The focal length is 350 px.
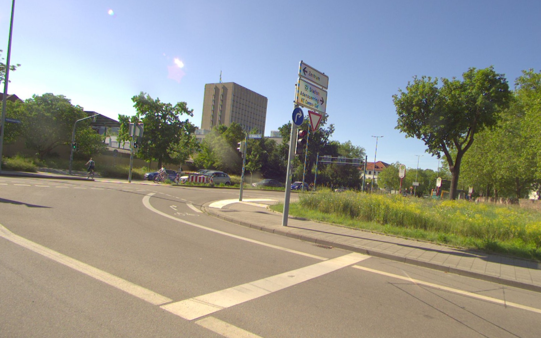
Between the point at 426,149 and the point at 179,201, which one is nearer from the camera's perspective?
the point at 179,201

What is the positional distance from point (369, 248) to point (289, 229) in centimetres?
279

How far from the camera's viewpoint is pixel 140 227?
9.06 m

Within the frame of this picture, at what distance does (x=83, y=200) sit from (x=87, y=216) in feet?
12.8

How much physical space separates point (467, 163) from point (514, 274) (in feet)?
156

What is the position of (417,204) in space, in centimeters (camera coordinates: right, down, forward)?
(704, 163, 1607)

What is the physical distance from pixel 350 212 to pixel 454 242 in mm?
4639

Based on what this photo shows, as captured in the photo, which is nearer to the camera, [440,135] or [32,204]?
[32,204]

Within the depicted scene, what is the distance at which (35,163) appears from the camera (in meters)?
41.8

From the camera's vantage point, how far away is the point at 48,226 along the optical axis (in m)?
7.85

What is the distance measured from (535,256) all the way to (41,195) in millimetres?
16252

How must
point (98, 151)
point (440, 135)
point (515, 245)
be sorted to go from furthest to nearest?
point (98, 151)
point (440, 135)
point (515, 245)

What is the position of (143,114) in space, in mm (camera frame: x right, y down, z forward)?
(-19065, -7891, 54292)

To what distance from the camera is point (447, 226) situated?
12.1 m

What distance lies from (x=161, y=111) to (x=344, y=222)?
161 ft

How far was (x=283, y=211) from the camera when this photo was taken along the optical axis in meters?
14.8

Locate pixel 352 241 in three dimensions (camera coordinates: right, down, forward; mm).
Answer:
(2395, 2029, 9826)

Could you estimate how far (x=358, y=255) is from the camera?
8426 millimetres

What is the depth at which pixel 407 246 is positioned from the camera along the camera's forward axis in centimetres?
975

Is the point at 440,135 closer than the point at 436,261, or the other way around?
the point at 436,261

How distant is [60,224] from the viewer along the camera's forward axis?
26.9ft

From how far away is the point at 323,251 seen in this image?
8473mm

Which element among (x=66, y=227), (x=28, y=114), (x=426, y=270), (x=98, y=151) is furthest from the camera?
(x=98, y=151)
